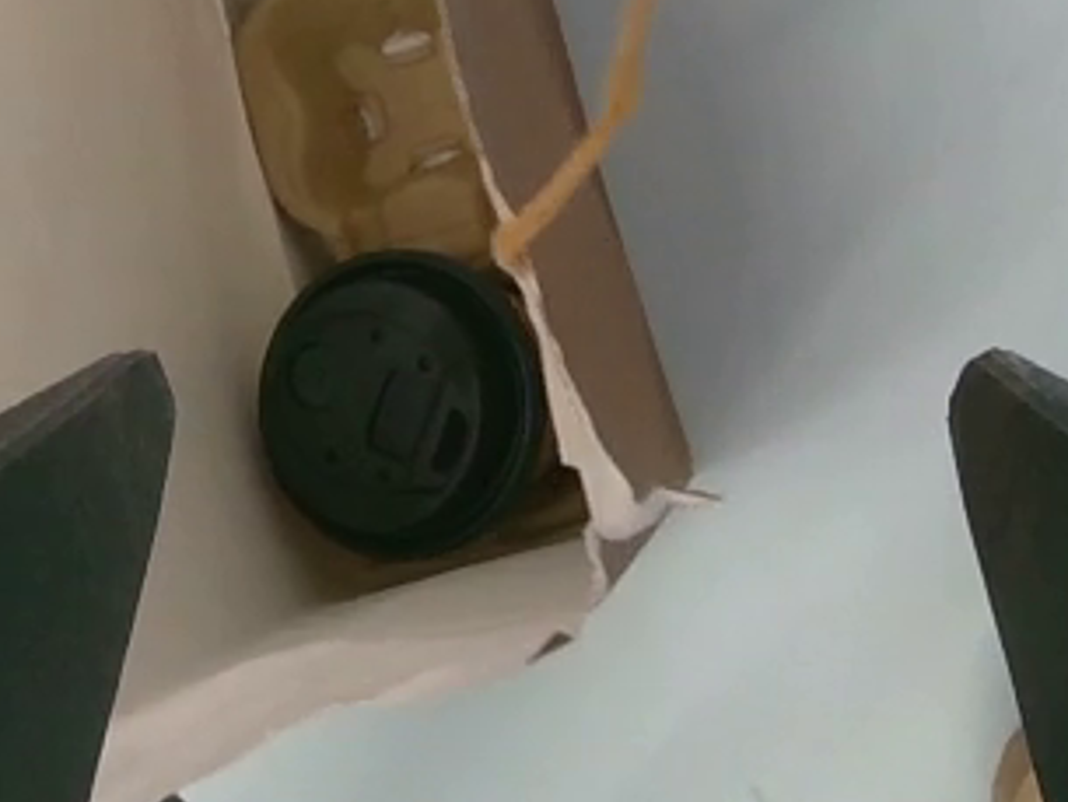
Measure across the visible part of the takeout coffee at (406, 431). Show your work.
Real size ≈ 8.8 cm
Edges: (370, 252), (431, 554)
Size in the image = sqrt((431 - 370)^2 + (554 - 252)^2) = 308 px
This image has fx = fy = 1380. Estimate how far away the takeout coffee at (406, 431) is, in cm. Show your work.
Depth = focal length * real size / size in the image = 1380 * 8.8 / 308 = 39.4 cm
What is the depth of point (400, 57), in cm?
51.0
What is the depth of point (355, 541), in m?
0.391
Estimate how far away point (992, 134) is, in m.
0.486
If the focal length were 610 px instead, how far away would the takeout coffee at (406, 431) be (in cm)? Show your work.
Depth = focal length * real size / size in the image = 610 * 8.8 / 308 = 17.4 cm
